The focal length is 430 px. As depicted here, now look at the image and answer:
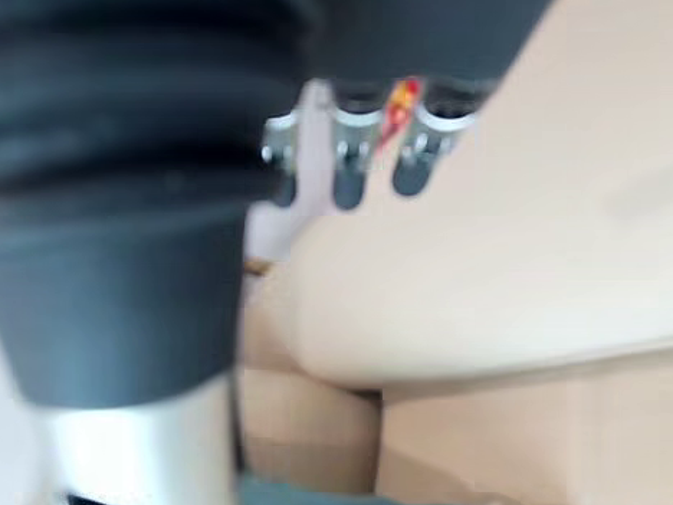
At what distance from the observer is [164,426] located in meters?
0.058

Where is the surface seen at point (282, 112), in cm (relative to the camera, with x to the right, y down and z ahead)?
(-0.8, -2.0, 6.3)

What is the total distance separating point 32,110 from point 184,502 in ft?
0.190

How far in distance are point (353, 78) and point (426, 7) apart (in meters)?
0.017

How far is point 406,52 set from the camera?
0.084m

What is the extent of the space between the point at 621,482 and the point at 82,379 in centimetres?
34.9

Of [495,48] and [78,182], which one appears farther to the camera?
[495,48]

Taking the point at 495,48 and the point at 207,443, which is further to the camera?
the point at 495,48

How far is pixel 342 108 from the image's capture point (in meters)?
0.138

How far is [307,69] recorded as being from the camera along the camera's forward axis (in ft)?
0.231

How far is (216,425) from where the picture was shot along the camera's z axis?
0.199 ft

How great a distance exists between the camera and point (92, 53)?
1.72 inches

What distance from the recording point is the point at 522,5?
7.9 centimetres

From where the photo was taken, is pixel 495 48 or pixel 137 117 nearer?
pixel 137 117

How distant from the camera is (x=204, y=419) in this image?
0.059 metres

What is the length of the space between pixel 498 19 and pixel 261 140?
0.047 m

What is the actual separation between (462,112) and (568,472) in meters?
0.306

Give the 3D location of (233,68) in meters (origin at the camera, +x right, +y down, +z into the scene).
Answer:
(-0.012, -0.022, 0.053)

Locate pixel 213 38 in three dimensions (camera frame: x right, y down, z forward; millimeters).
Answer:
(-14, -24, 50)

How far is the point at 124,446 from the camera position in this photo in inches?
2.27
